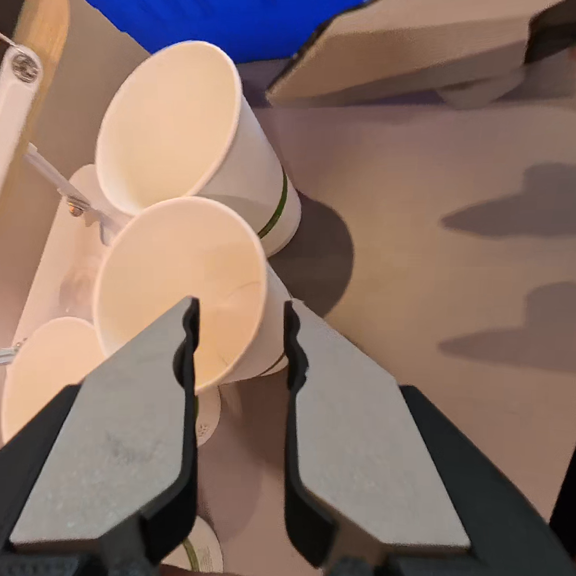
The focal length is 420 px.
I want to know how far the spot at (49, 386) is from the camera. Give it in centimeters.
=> 22.0 cm
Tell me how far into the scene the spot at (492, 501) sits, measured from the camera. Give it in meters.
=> 0.069 m
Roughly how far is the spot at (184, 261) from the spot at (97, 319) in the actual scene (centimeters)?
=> 5.2 cm
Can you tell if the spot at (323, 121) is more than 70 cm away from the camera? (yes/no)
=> no
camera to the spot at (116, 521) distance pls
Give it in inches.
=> 2.3 in
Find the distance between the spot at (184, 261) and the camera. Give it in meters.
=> 0.212 m
